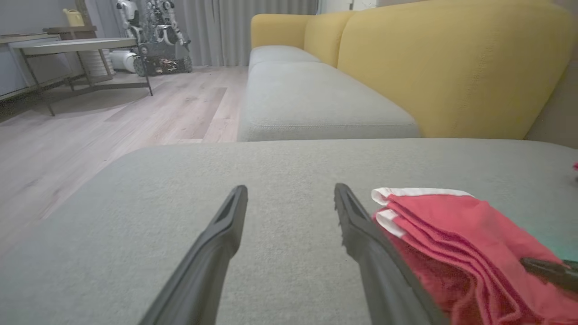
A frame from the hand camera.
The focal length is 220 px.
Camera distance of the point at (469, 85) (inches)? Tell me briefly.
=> Measured from the camera, the point at (469, 85) is 22.6 inches away.
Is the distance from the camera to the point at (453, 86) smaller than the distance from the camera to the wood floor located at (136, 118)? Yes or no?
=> Yes
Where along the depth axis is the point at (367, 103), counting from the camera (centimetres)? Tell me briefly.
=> The camera sees the point at (367, 103) at a depth of 72.1 centimetres.
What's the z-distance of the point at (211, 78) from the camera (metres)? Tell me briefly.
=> In this image, the depth of the point at (211, 78) is roughly 2.613 metres.
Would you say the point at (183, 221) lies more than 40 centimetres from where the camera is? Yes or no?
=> No
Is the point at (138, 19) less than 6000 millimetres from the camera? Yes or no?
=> Yes
